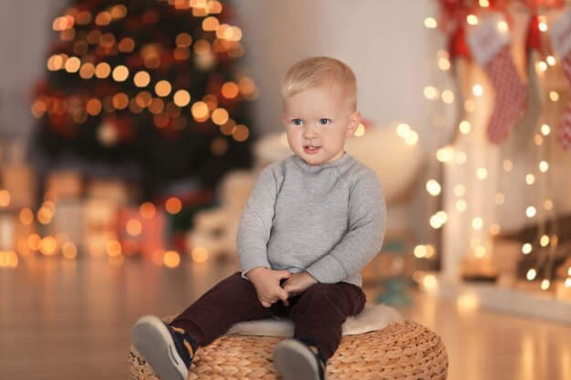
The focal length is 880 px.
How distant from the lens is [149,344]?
4.85ft

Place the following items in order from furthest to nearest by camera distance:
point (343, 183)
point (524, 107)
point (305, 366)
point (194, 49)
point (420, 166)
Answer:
point (194, 49), point (420, 166), point (524, 107), point (343, 183), point (305, 366)

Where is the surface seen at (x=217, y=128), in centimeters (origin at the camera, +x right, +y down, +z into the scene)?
(-40, -36, 511)

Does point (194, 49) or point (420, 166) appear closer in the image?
point (420, 166)

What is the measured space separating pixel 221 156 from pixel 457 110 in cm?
192

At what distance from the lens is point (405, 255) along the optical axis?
3602 mm

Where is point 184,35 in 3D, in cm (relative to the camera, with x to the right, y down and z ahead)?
(-59, -90, 510)

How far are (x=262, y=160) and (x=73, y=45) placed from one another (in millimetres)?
1715

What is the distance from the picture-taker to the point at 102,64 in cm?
513

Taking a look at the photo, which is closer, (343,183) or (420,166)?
(343,183)

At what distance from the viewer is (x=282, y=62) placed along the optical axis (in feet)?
16.9

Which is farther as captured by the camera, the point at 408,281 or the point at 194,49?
the point at 194,49

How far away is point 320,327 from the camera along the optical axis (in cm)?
149

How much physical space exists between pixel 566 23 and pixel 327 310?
1.75 meters

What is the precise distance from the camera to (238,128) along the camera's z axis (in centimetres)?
513

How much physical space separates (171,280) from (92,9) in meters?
2.03

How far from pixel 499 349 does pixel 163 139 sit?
2.97m

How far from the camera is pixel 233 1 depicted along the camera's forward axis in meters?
5.65

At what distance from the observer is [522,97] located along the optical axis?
10.5ft

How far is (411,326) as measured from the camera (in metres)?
1.74

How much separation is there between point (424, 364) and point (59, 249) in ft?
12.7

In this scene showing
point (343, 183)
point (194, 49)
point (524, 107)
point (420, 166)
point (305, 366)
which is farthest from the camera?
point (194, 49)

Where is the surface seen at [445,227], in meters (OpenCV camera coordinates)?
(0.66, 0.15, 3.63)
